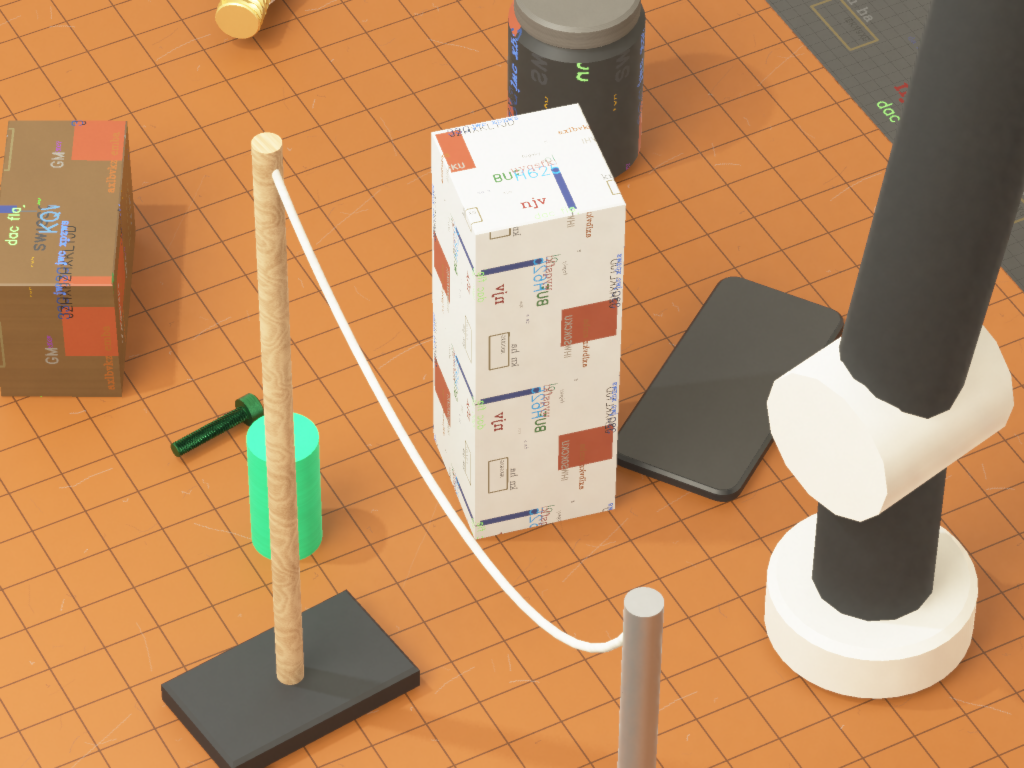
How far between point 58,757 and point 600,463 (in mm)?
299

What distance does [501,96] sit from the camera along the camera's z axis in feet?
7.595

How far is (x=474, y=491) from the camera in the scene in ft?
6.770

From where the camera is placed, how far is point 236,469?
2120 mm

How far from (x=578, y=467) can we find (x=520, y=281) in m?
0.137

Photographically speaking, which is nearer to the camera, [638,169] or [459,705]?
[459,705]

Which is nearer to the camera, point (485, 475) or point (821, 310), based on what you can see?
point (485, 475)

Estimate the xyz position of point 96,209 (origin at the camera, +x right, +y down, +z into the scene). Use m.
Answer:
(-0.207, -0.087, 2.135)

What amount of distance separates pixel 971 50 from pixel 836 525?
0.323m

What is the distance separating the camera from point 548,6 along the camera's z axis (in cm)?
219.5

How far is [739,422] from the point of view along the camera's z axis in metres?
2.133

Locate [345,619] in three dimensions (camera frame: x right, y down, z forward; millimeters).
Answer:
(-79, 111, 2031)

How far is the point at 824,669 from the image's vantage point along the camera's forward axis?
2008mm

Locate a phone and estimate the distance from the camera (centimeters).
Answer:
(722, 388), 215.0 centimeters

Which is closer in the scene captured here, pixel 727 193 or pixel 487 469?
pixel 487 469

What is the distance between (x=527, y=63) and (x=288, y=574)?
379 millimetres

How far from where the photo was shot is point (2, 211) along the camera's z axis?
213.3cm

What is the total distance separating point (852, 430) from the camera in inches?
74.84

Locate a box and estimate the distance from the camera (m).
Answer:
[526,318], 1.989 m
